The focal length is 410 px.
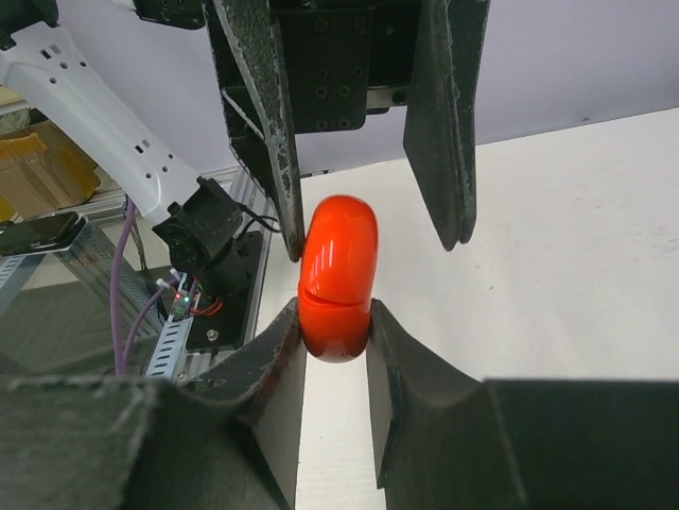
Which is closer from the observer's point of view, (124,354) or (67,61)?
(67,61)

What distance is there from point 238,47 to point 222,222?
13.87 inches

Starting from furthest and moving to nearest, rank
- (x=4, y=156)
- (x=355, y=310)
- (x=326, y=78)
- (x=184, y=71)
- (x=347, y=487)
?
(x=4, y=156), (x=184, y=71), (x=347, y=487), (x=326, y=78), (x=355, y=310)

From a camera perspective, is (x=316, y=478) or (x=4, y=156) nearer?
(x=316, y=478)

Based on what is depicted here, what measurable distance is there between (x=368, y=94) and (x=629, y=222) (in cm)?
43.8

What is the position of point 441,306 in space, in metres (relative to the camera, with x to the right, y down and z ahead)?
(0.110, 0.053, 0.450)

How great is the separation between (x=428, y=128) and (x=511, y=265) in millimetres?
369

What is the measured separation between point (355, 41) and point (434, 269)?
1.180 feet

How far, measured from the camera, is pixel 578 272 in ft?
1.450

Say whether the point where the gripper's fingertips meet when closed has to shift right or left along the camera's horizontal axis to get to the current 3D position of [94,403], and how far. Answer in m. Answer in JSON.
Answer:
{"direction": "left", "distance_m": 0.018}

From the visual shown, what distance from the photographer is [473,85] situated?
12.8cm

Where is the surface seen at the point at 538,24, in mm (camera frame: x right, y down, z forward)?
(292, -344, 605)

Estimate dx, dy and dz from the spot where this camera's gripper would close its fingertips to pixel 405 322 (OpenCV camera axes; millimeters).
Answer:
(71, 52, 296)

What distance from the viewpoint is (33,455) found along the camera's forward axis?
0.100ft

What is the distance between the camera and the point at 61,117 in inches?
14.59

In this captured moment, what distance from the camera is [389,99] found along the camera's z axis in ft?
0.595

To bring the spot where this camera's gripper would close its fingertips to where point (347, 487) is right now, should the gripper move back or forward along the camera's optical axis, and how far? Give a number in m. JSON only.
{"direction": "forward", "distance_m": 0.192}

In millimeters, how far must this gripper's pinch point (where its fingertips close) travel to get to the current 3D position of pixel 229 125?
86

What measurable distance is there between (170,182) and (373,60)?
0.315m

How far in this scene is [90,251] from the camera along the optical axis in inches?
29.95

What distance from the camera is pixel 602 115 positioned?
70.2 cm

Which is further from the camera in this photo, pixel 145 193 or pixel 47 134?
pixel 47 134

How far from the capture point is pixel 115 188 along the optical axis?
2.701 ft

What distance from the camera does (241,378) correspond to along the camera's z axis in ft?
0.256

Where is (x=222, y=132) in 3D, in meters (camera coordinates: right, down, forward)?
(-0.209, -0.220, 0.722)

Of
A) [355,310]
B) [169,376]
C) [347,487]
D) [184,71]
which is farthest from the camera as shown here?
[184,71]

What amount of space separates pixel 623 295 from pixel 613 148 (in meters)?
0.273
